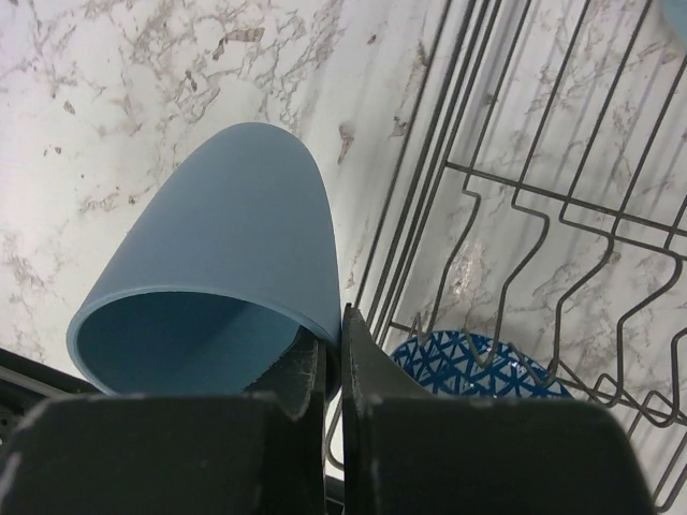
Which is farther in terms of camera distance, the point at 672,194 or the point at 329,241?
the point at 672,194

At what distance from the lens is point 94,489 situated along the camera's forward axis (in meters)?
0.030

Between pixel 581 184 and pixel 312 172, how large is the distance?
19.4 cm

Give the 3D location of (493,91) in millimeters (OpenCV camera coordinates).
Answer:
(96, -106, 264)

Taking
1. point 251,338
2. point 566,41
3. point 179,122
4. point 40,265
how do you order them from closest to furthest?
1. point 251,338
2. point 566,41
3. point 179,122
4. point 40,265

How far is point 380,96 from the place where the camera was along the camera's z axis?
27.5cm

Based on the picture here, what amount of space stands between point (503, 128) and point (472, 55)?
1.95 inches

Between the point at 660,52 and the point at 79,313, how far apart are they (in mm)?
321

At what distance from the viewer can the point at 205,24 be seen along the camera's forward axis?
286mm

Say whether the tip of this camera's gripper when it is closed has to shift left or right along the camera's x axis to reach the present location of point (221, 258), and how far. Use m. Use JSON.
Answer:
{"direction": "left", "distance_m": 0.028}

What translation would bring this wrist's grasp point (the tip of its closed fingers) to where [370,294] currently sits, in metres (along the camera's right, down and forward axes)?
(0.023, 0.005, 0.151)

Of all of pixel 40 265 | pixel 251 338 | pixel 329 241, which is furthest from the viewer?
pixel 40 265

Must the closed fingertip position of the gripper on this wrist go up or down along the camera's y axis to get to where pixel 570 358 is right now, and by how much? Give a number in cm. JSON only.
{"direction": "down", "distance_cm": 4.8}

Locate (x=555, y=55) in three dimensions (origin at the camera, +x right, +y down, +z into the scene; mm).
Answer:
(131, -125, 255)

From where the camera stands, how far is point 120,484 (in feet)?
0.100

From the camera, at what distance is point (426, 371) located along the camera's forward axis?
0.265m

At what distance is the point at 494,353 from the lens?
26.2 centimetres

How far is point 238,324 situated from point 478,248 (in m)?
0.176

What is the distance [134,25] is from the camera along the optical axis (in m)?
0.294

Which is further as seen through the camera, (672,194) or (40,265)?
(40,265)

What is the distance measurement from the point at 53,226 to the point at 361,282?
0.251 m

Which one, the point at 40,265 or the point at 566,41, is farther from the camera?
the point at 40,265

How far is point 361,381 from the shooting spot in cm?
8.3

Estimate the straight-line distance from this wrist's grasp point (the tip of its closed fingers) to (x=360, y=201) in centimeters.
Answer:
15.4

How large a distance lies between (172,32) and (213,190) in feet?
0.743

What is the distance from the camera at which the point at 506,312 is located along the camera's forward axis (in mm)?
287

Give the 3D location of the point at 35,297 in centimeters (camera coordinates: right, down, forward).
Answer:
(-25.6, 3.3, 34.8)
